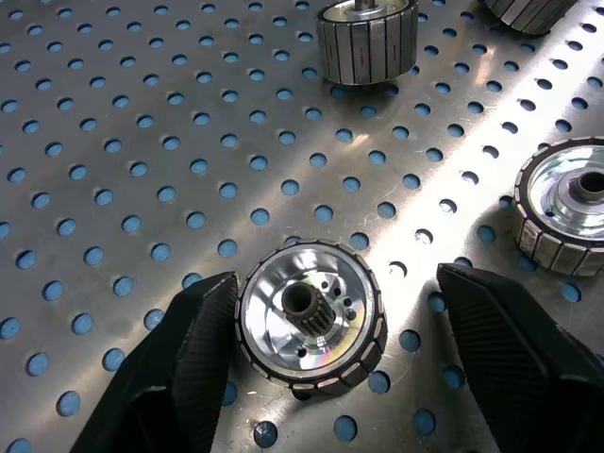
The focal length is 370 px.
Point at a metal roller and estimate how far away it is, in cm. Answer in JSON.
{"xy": [368, 37], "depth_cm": 12.7}
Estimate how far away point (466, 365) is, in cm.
8.7
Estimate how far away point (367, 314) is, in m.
0.091
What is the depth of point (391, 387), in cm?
10.0
